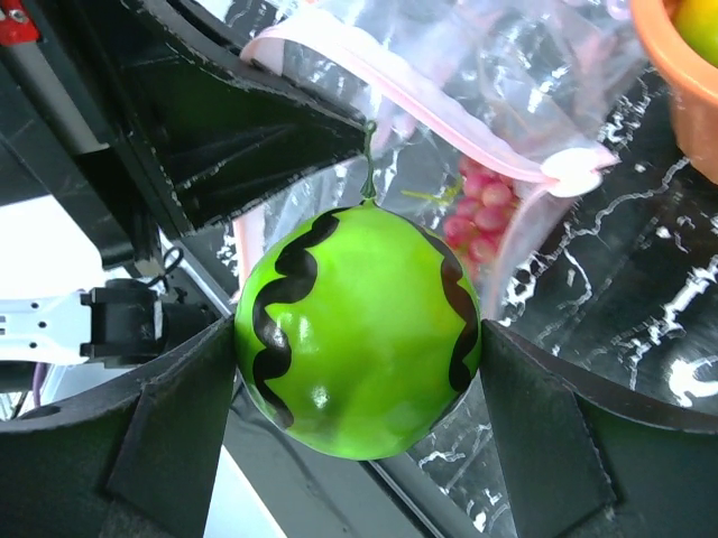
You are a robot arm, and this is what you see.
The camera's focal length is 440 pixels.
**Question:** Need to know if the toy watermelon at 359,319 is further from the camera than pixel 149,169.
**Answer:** No.

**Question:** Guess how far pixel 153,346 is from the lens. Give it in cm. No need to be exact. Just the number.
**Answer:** 45

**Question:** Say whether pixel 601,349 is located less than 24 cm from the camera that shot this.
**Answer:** No.

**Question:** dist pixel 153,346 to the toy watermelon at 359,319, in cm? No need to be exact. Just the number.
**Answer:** 40

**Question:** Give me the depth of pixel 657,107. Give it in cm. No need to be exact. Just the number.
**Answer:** 30

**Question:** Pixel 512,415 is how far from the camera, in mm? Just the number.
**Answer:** 116

